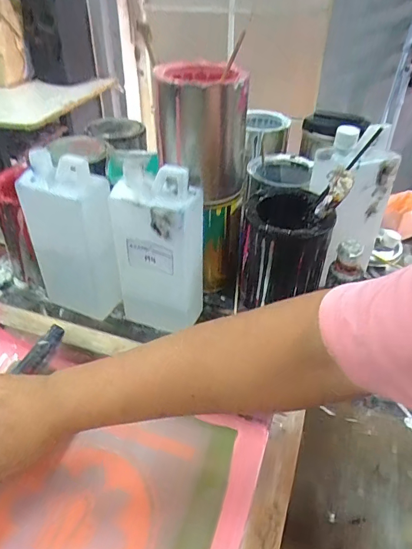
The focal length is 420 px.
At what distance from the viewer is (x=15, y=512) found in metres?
0.382

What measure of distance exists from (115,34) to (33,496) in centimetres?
195.2

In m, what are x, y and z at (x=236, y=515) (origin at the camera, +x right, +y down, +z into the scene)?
(0.026, 0.210, 0.365)

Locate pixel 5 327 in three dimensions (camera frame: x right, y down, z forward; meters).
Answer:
(-0.246, 0.065, 0.516)

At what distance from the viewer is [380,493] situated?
0.410 metres

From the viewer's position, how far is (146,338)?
570 mm

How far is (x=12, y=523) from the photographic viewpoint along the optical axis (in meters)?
0.375

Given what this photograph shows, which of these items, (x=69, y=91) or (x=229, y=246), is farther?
(x=69, y=91)

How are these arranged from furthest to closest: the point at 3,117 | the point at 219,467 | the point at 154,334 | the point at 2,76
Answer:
the point at 2,76 > the point at 3,117 > the point at 154,334 > the point at 219,467

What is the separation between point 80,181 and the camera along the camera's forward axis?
47.1cm

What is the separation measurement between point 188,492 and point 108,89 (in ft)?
6.327

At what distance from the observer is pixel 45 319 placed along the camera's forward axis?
1.695ft

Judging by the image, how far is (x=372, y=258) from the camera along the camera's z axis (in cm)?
66.5

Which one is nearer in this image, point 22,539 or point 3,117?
point 22,539

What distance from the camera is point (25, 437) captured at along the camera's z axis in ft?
1.081

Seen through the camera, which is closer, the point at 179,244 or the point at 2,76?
the point at 179,244

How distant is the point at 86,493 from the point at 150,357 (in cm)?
16.3

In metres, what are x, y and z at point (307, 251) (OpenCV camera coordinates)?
(0.121, -0.027, 0.499)

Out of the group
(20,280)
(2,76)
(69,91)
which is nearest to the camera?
(20,280)

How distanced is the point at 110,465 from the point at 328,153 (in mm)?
430

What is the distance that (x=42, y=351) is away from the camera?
432 mm

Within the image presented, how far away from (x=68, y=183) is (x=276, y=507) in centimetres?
38.8

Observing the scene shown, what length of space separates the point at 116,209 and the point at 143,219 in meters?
0.034
